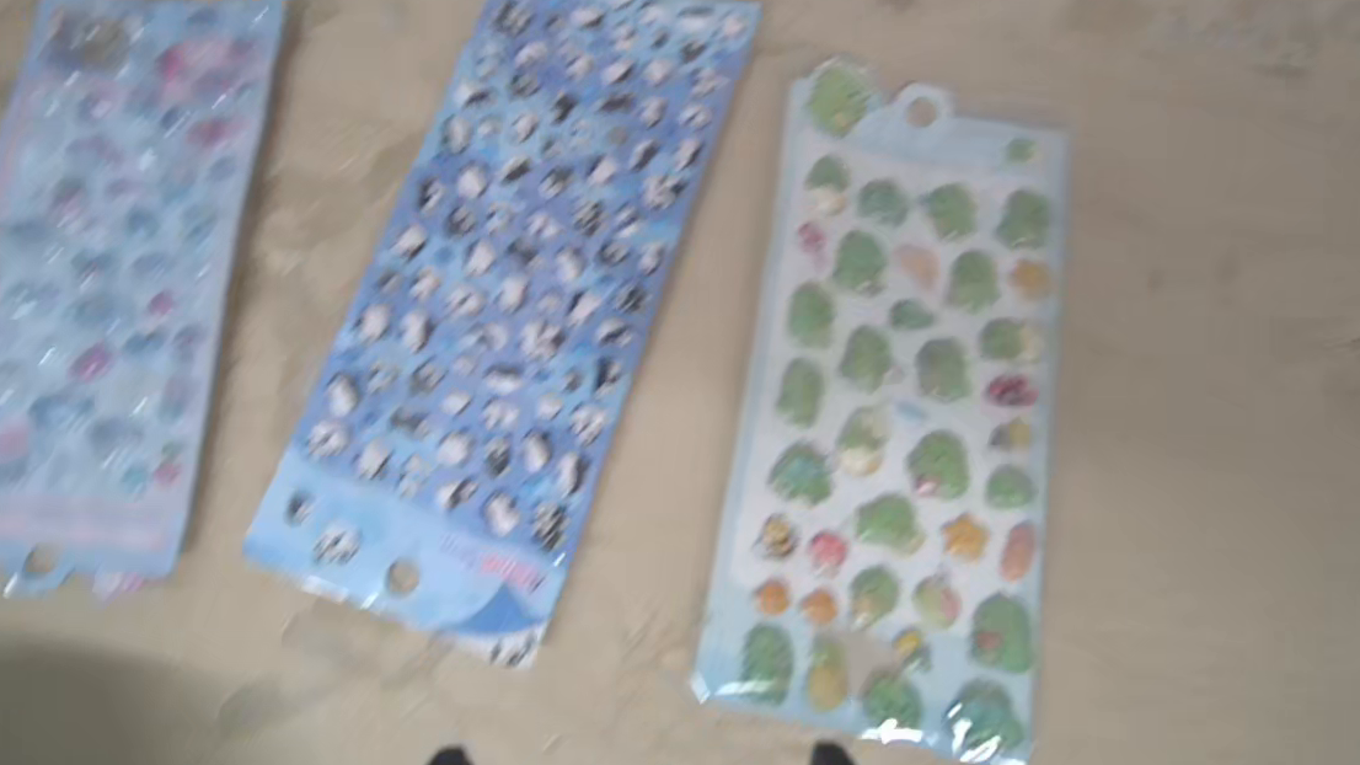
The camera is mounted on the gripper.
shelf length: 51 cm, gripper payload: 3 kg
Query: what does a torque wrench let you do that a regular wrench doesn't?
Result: it lets you tighten a bolt to a specific torque so it's not too loose or too tight.
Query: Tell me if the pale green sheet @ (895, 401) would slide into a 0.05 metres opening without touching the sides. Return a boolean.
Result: False
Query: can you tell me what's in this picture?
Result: three sheets of small puffy stickers are lying on a tan surface, with two dark tips poking in at the bottom edge.
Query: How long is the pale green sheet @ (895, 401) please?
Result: 0.194 metres
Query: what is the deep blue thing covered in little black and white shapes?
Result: it's a sheet of small puffy stickers.
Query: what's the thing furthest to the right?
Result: a sheet of mostly green stickers
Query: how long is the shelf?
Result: 51 cm
